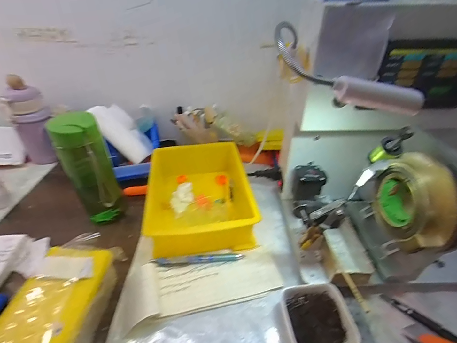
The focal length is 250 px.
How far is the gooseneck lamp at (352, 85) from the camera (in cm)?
23.5
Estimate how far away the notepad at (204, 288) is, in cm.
37.6
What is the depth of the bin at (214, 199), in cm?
49.6
